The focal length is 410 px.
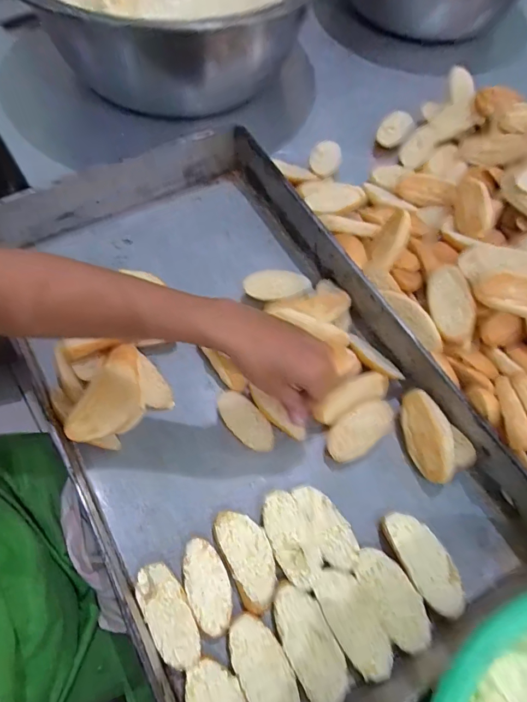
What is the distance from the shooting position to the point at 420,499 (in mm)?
412

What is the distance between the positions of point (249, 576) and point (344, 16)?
0.970 metres

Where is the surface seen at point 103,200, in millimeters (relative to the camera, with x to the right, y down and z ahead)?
(-209, -190, 550)

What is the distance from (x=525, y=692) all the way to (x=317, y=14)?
40.24 inches

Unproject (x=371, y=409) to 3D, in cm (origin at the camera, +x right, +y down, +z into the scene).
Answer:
(11.3, 6.6, 44.1)

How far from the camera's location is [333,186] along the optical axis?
1.896 feet

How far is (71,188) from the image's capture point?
510 mm

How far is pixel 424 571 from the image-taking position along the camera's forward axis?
1.187 feet

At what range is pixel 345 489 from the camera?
0.410 meters

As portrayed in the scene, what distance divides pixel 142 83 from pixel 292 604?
67.6cm

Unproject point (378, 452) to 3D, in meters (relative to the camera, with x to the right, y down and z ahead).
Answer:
(0.120, 0.110, 0.431)

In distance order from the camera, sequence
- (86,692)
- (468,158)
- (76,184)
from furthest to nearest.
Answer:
(468,158) → (76,184) → (86,692)

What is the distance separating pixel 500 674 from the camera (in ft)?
0.957

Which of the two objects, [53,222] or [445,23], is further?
[445,23]

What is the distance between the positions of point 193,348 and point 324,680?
1.133 feet

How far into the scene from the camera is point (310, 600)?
344mm

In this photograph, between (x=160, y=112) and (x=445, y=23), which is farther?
(x=445, y=23)

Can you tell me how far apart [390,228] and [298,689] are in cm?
47.3

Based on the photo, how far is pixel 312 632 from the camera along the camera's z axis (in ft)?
1.077

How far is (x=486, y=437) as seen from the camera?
403 mm

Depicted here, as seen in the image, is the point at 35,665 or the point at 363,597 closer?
the point at 35,665

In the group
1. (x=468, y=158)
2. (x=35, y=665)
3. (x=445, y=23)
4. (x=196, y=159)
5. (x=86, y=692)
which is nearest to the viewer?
(x=35, y=665)

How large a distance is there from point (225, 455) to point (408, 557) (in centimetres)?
19.8
